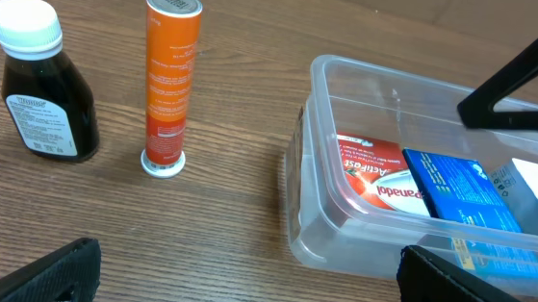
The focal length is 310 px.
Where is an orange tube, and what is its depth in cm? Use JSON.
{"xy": [173, 7], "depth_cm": 15.0}
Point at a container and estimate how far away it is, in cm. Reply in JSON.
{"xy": [372, 101], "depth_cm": 24.9}
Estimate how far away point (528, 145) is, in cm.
28.8
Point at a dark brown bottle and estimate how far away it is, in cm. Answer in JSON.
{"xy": [47, 96], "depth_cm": 18.3}
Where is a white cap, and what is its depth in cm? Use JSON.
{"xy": [23, 18], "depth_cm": 15.7}
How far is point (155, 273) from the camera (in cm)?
19.9
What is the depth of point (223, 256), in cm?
21.7
